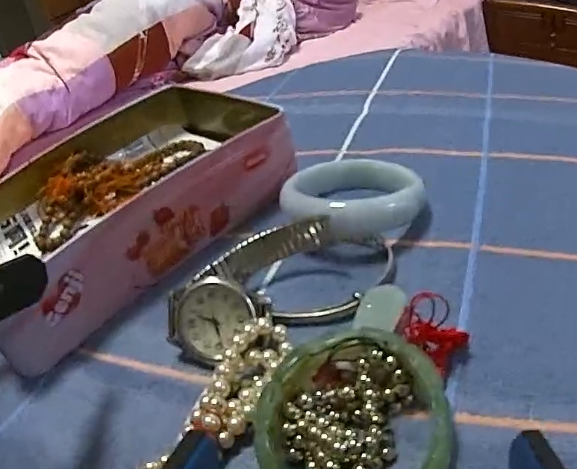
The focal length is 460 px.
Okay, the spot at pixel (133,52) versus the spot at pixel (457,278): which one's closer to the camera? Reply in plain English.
Comparing the spot at pixel (133,52) and the spot at pixel (457,278), the smaller distance from the camera belongs to the spot at pixel (457,278).
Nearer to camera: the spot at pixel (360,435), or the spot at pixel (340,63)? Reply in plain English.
When the spot at pixel (360,435) and the spot at pixel (340,63) are compared by distance to the camera, the closer is the spot at pixel (360,435).
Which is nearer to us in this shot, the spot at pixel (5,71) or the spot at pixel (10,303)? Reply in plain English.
For the spot at pixel (5,71) versus the spot at pixel (10,303), closer to the camera is the spot at pixel (10,303).
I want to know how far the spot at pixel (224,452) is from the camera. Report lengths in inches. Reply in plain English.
Measured from the camera, the spot at pixel (224,452) is 5.7in away.
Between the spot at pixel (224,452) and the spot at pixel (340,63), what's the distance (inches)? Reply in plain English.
From the spot at pixel (224,452) to the spot at pixel (340,63) it is 14.7in.
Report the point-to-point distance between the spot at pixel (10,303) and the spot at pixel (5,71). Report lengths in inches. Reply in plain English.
The spot at pixel (10,303) and the spot at pixel (5,71) are 41.6in apart.
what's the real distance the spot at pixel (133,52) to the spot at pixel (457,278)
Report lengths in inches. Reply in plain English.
In the real scene, the spot at pixel (133,52) and the spot at pixel (457,278) are separated by 39.2in, point to point.
